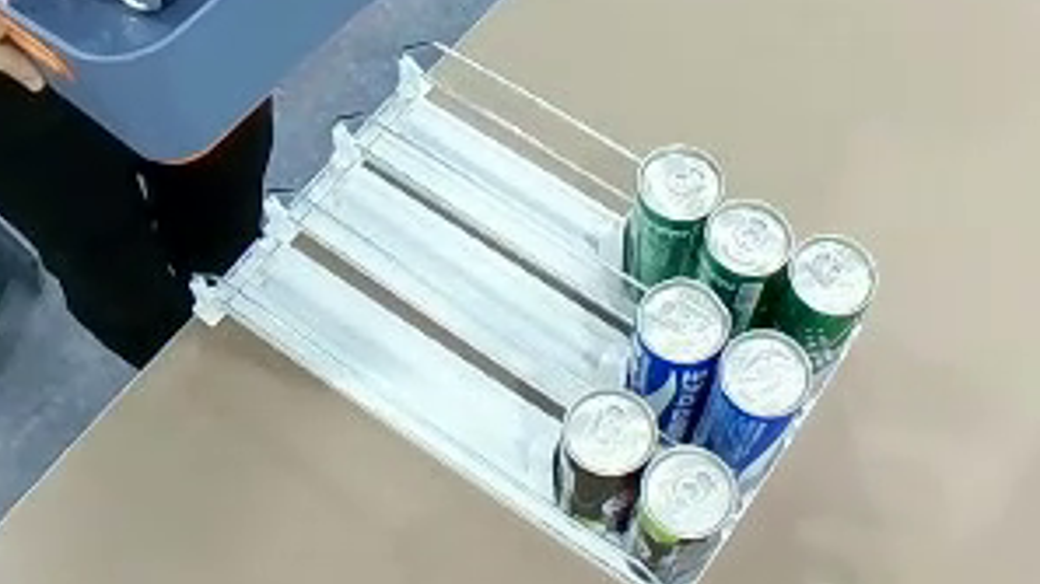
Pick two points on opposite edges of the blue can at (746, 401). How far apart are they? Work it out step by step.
Physical span ≈ 4.6 cm
Opposite edges: (716, 389), (794, 420)
Span in pixels = √((794 − 716)² + (420 − 389)²) = 84 px
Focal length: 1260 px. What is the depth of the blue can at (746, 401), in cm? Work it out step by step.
Distance from the camera = focal length × physical span ÷ span in pixels = 1260 × 4.6 ÷ 84 = 69.0 cm
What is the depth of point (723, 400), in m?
0.669
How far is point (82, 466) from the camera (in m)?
0.803
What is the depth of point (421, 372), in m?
0.824
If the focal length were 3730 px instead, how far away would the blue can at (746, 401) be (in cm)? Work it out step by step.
Distance from the camera = focal length × physical span ÷ span in pixels = 3730 × 4.6 ÷ 84 = 204.3 cm
